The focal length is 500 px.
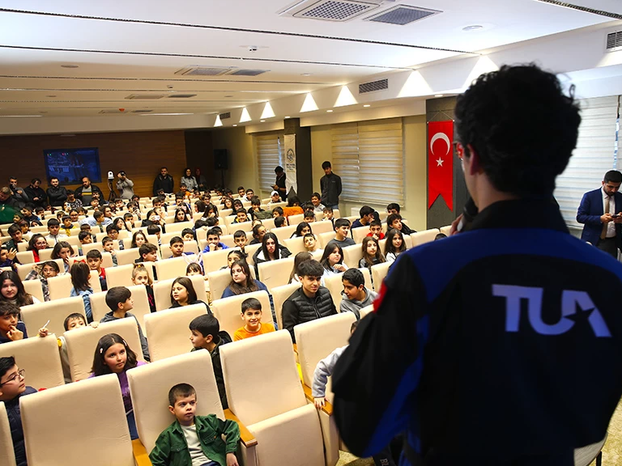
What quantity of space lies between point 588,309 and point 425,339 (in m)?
0.31

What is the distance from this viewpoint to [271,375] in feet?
11.2

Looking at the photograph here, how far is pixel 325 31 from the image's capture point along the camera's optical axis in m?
5.13

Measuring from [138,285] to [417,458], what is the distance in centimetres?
476

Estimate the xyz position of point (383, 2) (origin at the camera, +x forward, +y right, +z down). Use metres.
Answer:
(4.13, 0.60, -1.91)

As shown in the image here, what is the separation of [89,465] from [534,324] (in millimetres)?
2843

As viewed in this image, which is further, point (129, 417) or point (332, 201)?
point (332, 201)

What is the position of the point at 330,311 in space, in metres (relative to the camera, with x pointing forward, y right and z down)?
(4.63, 0.18, 0.73)

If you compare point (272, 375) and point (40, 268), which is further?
point (40, 268)

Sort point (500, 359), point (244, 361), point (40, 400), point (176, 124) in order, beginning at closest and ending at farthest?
point (500, 359), point (40, 400), point (244, 361), point (176, 124)

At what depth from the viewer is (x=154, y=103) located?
11961 millimetres

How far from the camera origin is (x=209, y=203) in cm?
1109

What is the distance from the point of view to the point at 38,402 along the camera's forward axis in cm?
277

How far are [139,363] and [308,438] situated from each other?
1.54 meters

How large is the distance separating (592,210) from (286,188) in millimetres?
9367

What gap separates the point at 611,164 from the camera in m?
6.77

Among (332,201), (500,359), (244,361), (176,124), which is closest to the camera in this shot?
(500,359)

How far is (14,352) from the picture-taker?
11.8 feet

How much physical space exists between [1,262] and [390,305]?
23.8 ft

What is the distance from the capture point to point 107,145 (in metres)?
18.3

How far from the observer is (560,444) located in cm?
87

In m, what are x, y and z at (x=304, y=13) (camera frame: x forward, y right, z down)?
(4.32, -0.06, -1.91)

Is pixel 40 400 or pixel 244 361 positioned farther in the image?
pixel 244 361
